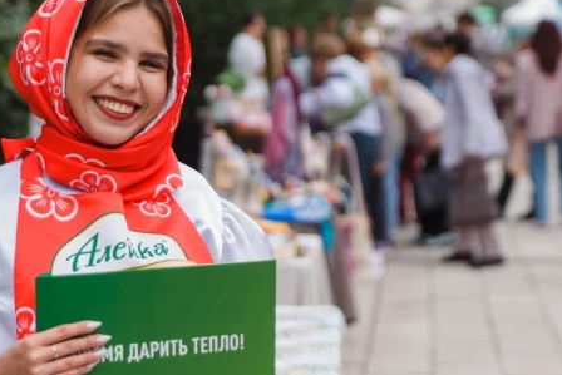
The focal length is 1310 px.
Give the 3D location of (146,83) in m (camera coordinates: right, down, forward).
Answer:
(-0.24, -0.18, 2.30)

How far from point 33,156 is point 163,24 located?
1.10 feet

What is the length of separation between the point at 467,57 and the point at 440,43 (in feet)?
3.64

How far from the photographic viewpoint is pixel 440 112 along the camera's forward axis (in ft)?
41.5

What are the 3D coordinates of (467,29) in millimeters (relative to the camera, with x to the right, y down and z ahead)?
(1974, -1673, 14025)

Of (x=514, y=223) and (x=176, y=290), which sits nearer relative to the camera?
(x=176, y=290)

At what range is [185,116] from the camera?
16.2 meters

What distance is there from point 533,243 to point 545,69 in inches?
74.6

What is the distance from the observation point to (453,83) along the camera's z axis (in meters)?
11.3

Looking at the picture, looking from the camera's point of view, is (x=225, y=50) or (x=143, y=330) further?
(x=225, y=50)

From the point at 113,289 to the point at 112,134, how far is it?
0.35 metres

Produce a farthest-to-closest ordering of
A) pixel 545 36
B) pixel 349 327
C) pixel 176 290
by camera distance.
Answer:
pixel 545 36 > pixel 349 327 > pixel 176 290

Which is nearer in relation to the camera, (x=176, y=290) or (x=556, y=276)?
(x=176, y=290)

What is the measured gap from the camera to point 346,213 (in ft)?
33.9

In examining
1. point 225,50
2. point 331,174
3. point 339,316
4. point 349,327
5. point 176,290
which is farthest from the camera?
point 225,50

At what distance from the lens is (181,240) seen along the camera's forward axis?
2.34m

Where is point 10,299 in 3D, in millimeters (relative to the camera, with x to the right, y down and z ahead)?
(-464, 191, 2234)

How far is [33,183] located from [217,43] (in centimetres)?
1681

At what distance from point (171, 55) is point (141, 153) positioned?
21 centimetres

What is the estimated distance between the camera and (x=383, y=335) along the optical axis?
8.71 m

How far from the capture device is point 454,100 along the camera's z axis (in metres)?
11.2

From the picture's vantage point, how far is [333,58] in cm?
1089

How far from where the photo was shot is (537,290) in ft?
33.5
